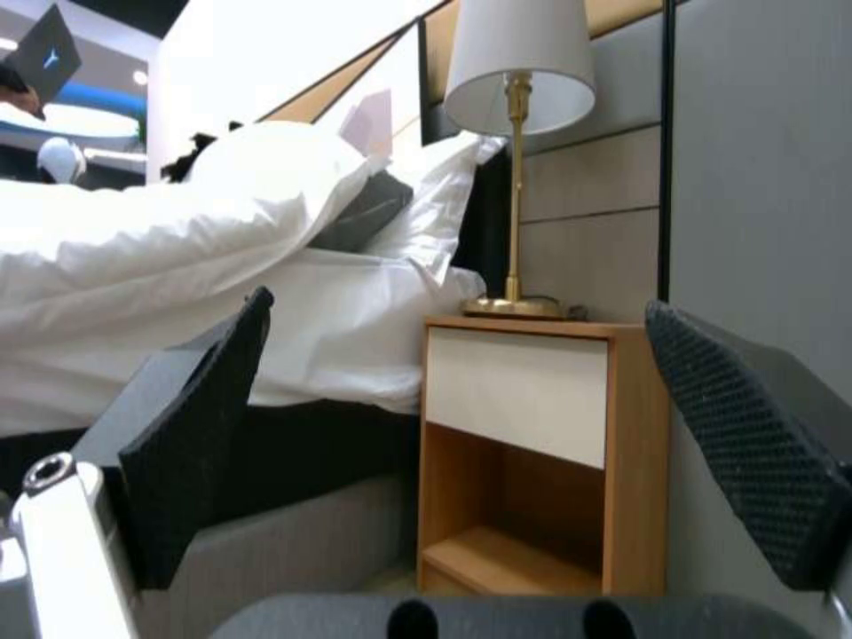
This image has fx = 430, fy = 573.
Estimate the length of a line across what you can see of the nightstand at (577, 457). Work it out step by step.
Actual span ≈ 47.1 cm
Edges: (421, 454), (666, 460)
Apparent span = sqrt((666 - 421)^2 + (460 - 454)^2) = 245 px
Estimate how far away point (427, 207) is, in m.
1.018
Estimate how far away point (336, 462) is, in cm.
82.4
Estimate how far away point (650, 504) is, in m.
0.761
